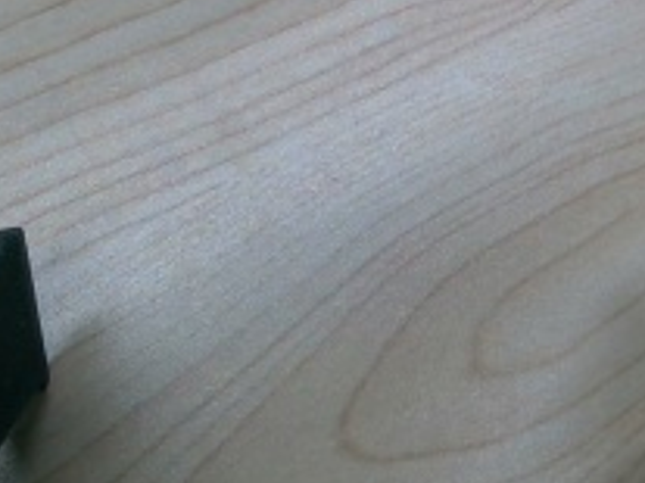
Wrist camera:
<question>At what distance from the camera does pixel [363, 123] appear, in centimeters? No need to be exact. Leave out the unit.</question>
<answer>12</answer>
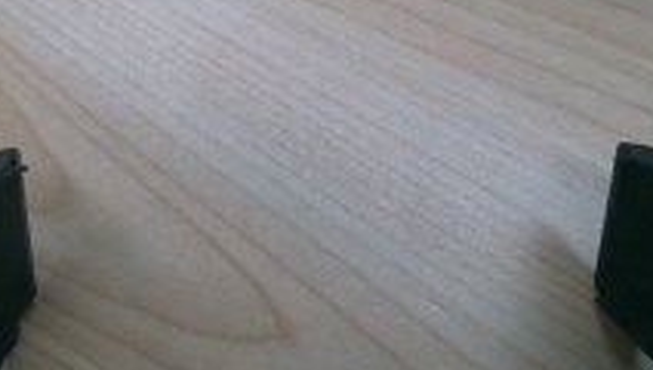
<question>At what distance from the camera does pixel [140, 87] appear, in centimeters? No need to be exact. Leave out the unit.</question>
<answer>12</answer>
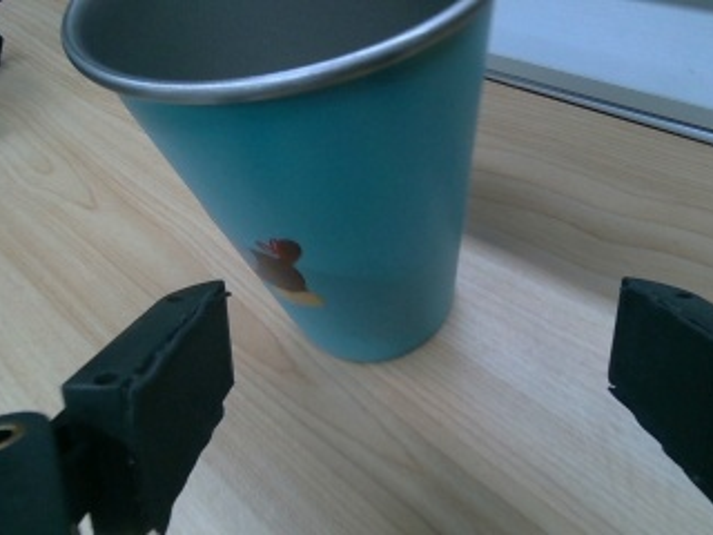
<question>At what distance from the camera does pixel [428, 489] appear, in centimeters? No need to be exact. Leave out the unit.</question>
<answer>14</answer>
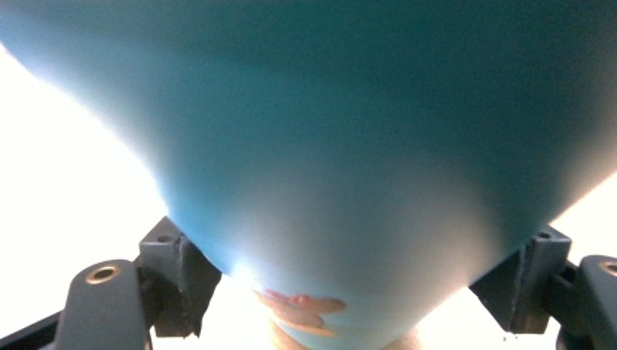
<question>At what distance from the camera does pixel [482, 327] appear, in centimeters? No need to be exact. Leave out the unit.</question>
<answer>12</answer>
